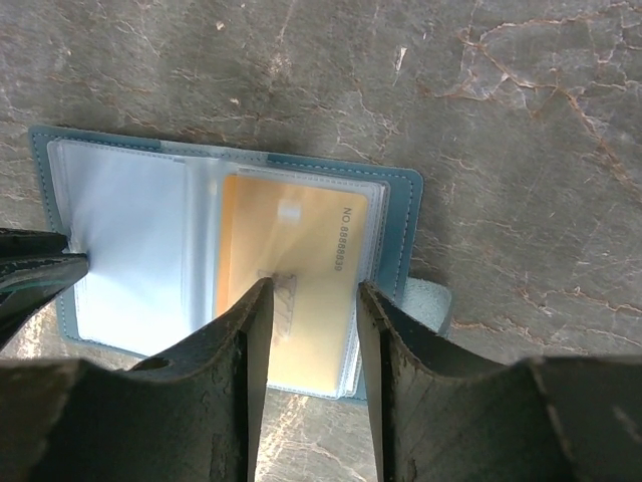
**distance gripper fingertips→the tan card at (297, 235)?**
That's about 0.8 inches.

